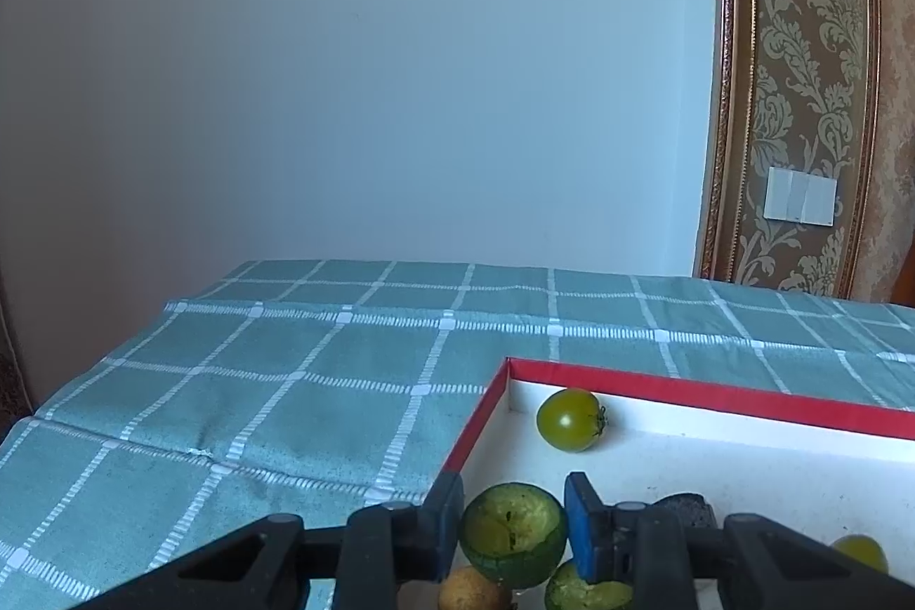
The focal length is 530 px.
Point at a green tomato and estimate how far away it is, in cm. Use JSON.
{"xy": [571, 419], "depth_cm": 27.0}
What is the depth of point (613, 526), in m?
0.103
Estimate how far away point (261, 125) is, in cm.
64.3
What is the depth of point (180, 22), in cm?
53.8
